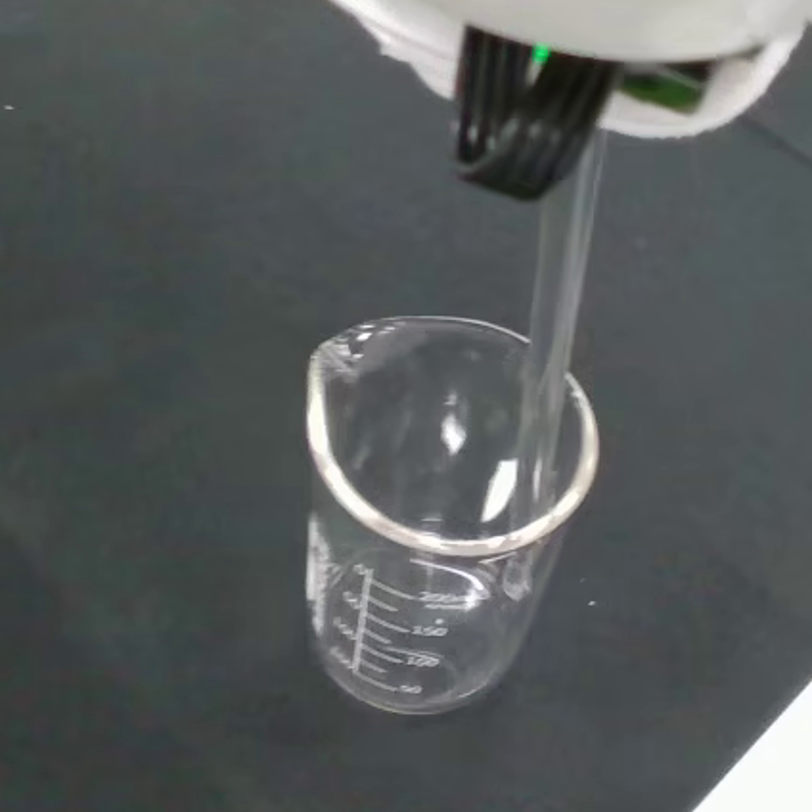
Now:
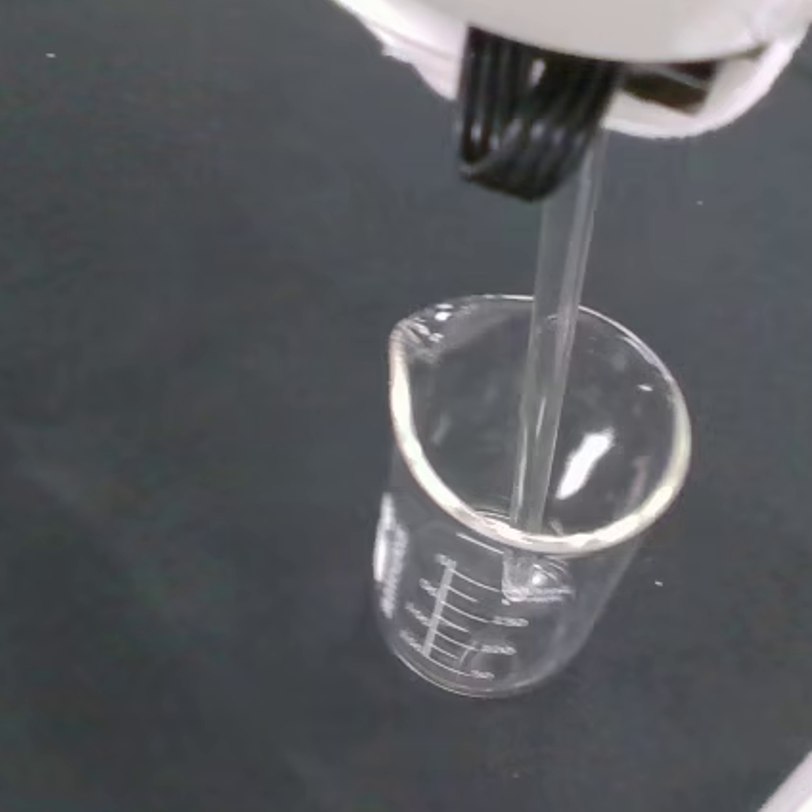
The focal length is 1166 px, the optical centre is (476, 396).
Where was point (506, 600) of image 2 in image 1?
[424, 608]
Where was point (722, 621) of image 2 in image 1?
[652, 637]
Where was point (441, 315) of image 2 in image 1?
[362, 335]
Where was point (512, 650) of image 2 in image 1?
[436, 661]
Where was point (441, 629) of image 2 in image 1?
[366, 642]
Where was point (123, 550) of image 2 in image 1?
[61, 575]
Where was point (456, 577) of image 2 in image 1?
[374, 586]
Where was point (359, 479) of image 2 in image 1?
[296, 505]
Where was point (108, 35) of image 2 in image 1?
[62, 87]
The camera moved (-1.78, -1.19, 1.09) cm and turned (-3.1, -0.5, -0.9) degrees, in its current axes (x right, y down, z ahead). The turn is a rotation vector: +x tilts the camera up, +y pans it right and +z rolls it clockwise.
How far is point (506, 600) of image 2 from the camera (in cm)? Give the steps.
Same point in image 1: (424, 608)
Lens distortion: small
With the camera's turn undone = (424, 608) rotated by (3.1, 0.5, 0.9) degrees = (432, 543)
Shift in x = 432 - 506 = -74 px
Pixels from centre = 432 - 476 = -44 px
Depth = (focal length * move right - pixels from centre * move ahead) / shift = (1166 * (-1.78) - (-44) * 1.09) / (-74) = (-2075.48 - (-47.96)) / (-74) = -2027.52 / (-74) = 27.4 cm
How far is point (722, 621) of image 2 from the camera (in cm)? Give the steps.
Same point in image 1: (652, 637)
Lens distortion: small
With the camera's turn undone = (652, 637) rotated by (3.1, 0.5, 0.9) degrees = (657, 575)
Shift in x = 657 - 722 = -65 px
Pixels from centre = 657 - 476 = 181 px
Depth = (focal length * move right - pixels from centre * move ahead) / shift = (1166 * (-1.78) - 181 * 1.09) / (-65) = (-2075.48 - 197.29) / (-65) = -2272.77 / (-65) = 35.0 cm
